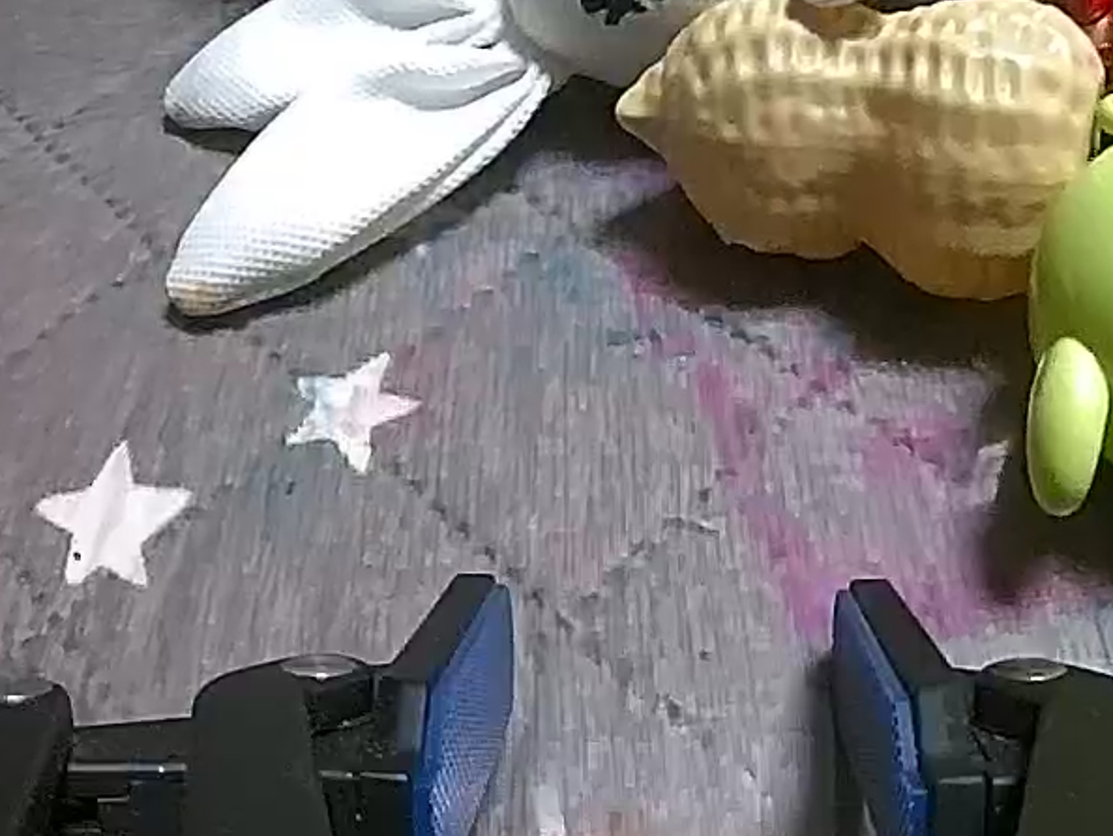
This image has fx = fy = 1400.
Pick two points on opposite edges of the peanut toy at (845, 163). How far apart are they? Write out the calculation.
Physical size ≈ 3.9 cm
Endpoints: (823, 258), (882, 14)
Size in pixels = sqrt((882 - 823)^2 + (258 - 14)^2) = 251 px
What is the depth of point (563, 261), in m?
0.233
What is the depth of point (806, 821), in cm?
16.0
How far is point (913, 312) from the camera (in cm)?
21.9
